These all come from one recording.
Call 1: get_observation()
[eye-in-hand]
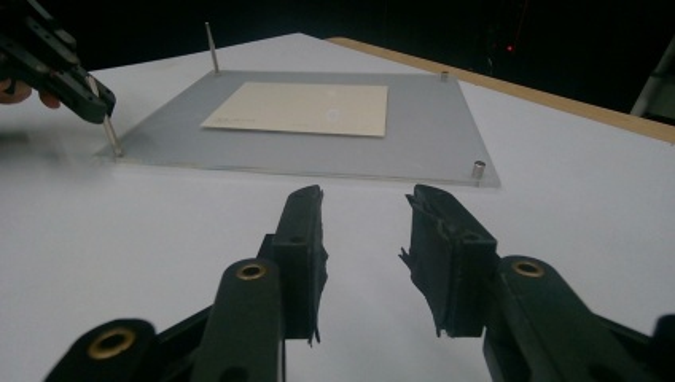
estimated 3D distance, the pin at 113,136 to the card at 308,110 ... 185 mm.
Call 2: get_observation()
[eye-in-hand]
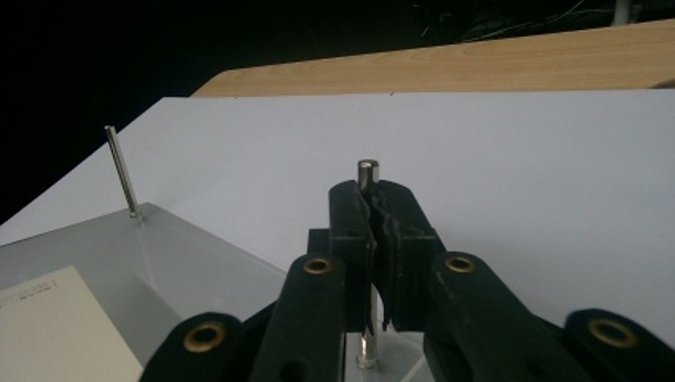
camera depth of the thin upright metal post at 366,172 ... 102 mm.
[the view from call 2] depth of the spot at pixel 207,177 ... 270 mm.
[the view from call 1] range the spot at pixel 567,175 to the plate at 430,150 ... 109 mm.
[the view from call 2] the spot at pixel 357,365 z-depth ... 101 mm.
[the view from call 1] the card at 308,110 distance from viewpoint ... 379 mm.
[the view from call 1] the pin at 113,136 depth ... 298 mm.
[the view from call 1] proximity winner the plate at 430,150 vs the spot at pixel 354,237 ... The spot at pixel 354,237.
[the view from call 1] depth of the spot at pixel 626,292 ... 186 mm.
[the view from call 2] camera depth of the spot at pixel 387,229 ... 83 mm.
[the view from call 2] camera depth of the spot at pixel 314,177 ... 213 mm.
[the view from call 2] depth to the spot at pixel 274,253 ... 180 mm.
